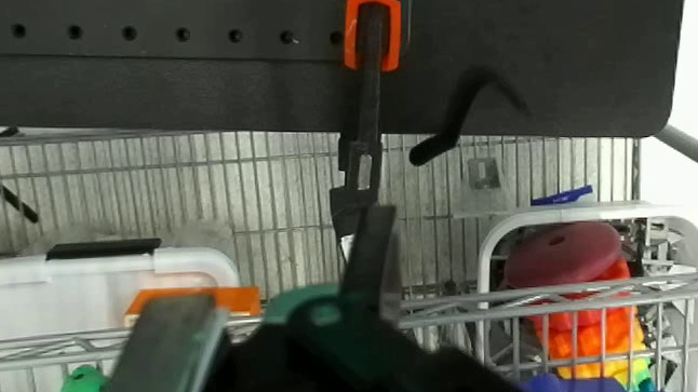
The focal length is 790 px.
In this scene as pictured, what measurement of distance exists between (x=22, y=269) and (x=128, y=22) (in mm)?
627

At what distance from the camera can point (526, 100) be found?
1.336 feet

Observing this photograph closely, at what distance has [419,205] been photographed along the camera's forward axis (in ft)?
3.845

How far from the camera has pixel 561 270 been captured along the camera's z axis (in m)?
0.981

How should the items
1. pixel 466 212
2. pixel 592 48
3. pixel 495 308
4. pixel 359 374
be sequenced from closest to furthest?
pixel 359 374 → pixel 592 48 → pixel 495 308 → pixel 466 212

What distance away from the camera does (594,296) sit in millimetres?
539

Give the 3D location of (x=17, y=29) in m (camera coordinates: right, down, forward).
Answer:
(-0.159, -0.082, 0.414)

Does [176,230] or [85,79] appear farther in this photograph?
[176,230]

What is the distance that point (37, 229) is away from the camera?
46.89 inches

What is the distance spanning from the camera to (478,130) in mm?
418

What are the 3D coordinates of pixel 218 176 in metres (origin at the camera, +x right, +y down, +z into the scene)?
(-0.179, -0.029, 1.165)

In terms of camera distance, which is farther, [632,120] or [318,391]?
[632,120]

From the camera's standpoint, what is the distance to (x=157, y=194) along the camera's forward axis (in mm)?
1173

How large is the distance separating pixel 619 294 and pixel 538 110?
0.194 metres

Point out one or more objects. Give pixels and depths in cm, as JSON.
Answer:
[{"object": "bench", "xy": [566, 12], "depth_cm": 38.8}]

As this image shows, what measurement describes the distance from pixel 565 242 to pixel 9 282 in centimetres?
65.9

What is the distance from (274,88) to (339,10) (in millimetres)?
53

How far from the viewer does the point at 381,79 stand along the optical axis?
0.409 m
